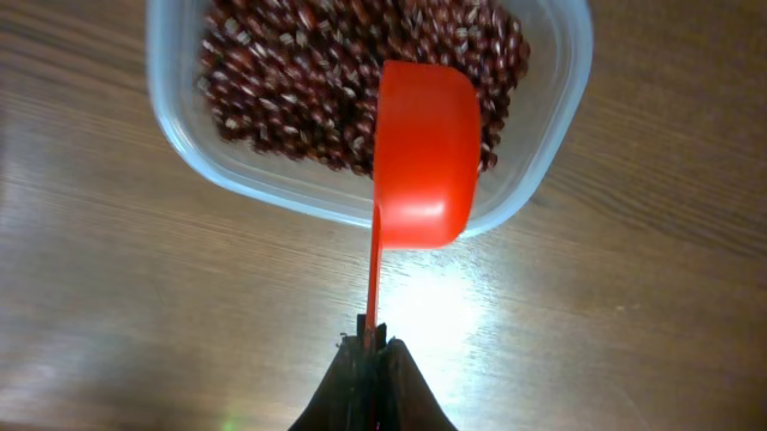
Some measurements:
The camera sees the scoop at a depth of 3 inches.
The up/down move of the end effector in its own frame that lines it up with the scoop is 2 inches up.
